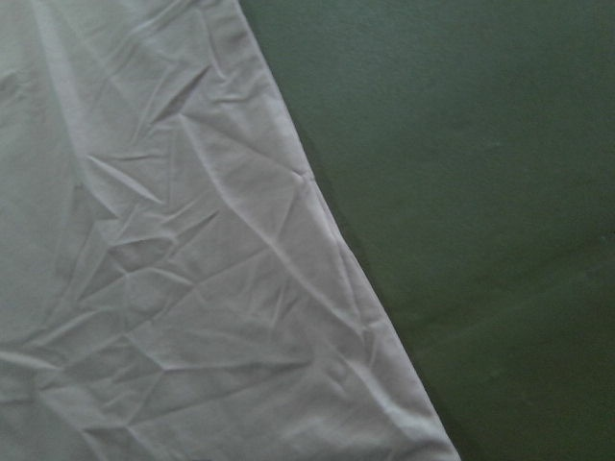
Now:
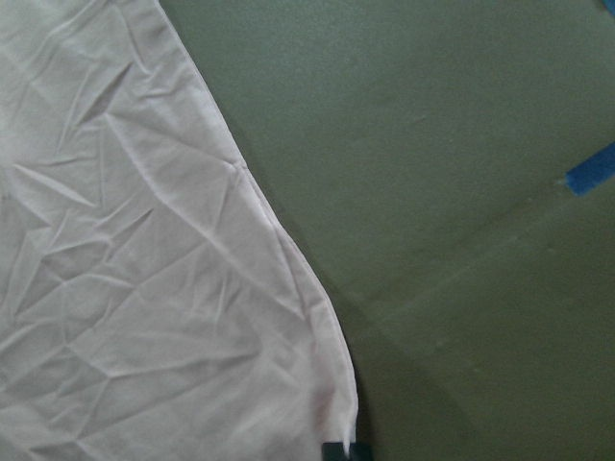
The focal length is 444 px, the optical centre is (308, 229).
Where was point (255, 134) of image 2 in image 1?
[324, 147]
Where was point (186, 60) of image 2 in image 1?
[263, 68]
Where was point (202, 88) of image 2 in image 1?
[276, 97]
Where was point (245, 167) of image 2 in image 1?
[313, 179]
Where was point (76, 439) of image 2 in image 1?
[127, 425]
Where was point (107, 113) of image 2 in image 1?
[181, 114]
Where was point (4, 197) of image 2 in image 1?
[76, 186]
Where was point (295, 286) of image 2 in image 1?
[354, 301]
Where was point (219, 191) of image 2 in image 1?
[285, 200]
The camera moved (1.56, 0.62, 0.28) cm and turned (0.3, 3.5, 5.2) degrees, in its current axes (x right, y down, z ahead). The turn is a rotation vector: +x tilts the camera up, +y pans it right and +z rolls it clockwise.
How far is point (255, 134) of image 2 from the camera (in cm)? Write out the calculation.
Match in image 1: (324, 147)
Lens distortion: small
Corrected for the turn = (324, 147) rotated by (-0.3, -3.5, -5.2) degrees = (290, 150)
Parallax in x = 290 − 255 = 35 px
Pixels from centre = 290 − 308 = -18 px
Depth = (focal length × move right − pixels from centre × move ahead) / parallax = (444 × 1.56 − (-18) × 0.28) / 35 = (692.64 − (-5.04)) / 35 = 697.68 / 35 = 19.9 cm
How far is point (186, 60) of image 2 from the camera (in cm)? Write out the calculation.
Match in image 1: (263, 68)
Lens distortion: small
Corrected for the turn = (263, 68) rotated by (-0.3, -3.5, -5.2) degrees = (221, 75)
Parallax in x = 221 − 186 = 35 px
Pixels from centre = 221 − 308 = -87 px
Depth = (focal length × move right − pixels from centre × move ahead) / parallax = (444 × 1.56 − (-87) × 0.28) / 35 = (692.64 − (-24.36)) / 35 = 717 / 35 = 20.5 cm
